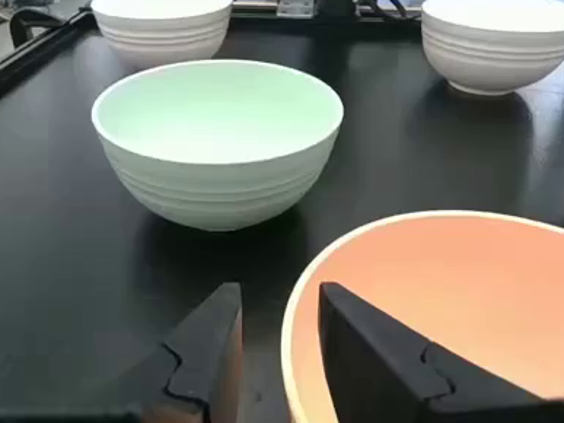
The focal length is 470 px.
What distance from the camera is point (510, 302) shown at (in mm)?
209

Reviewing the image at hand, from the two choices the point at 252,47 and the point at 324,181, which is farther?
the point at 252,47

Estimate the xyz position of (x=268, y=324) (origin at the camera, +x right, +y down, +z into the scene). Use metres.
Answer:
(-0.007, 0.060, 0.248)

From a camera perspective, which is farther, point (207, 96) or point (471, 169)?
point (471, 169)

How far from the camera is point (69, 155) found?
1.236 feet

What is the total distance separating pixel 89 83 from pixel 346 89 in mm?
277

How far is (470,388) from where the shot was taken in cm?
6.2

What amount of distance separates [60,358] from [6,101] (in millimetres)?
347

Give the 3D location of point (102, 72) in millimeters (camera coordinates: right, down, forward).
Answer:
(-207, -161, 530)

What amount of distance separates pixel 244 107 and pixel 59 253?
166mm

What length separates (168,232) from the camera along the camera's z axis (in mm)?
304

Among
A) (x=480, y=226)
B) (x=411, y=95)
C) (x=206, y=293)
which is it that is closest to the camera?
(x=480, y=226)

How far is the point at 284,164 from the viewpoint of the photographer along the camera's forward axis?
24.6 centimetres

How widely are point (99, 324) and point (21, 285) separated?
0.060 meters

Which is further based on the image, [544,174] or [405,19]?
[405,19]

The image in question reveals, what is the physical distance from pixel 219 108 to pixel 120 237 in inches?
4.81

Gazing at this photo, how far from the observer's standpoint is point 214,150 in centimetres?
35.6

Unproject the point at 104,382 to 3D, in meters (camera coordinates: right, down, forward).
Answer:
(-0.083, 0.080, 0.212)

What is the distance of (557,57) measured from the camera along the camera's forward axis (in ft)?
1.491

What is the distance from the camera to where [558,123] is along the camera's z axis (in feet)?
1.506

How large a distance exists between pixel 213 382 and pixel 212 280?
213 millimetres

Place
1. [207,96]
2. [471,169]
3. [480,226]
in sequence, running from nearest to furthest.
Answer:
1. [480,226]
2. [207,96]
3. [471,169]

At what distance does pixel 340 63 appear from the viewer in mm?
573
